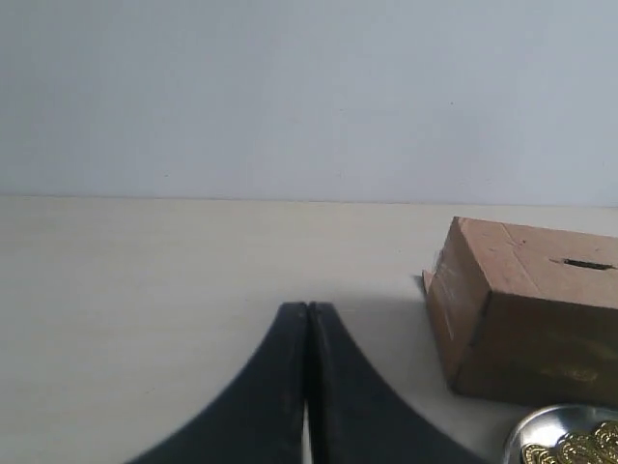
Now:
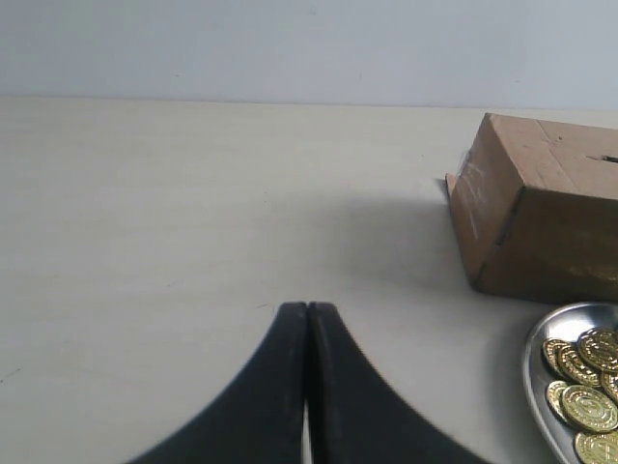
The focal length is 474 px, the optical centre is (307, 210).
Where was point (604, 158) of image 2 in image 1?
[566, 261]
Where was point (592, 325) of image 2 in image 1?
[568, 428]
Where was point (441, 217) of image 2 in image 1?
[419, 314]
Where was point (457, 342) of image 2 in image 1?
hidden
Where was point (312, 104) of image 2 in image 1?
[294, 202]
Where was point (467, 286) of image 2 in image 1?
[446, 387]
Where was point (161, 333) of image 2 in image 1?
[136, 445]
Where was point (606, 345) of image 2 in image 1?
[584, 450]
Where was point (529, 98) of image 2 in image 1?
[498, 195]
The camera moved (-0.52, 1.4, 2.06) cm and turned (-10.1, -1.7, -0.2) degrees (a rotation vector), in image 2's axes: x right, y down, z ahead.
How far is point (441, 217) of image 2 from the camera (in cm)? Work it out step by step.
In image 1: (419, 314)
Lens distortion: small
With the camera's turn undone = (419, 314) rotated by (10.1, 1.7, 0.2) degrees = (431, 230)
Disparity in y = 230 - 217 = 13 px
Pixels from centre = 230 - 210 = 20 px
Depth = (focal length * move down - pixels from centre * move ahead) / disparity = (474 * 1.4 - 20 * 2.06) / 13 = (663.6 - 41.2) / 13 = 622.4 / 13 = 47.9 cm
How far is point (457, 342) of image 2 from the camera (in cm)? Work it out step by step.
In image 1: hidden, so can't triangulate
Depth by eye: about 34.6 cm
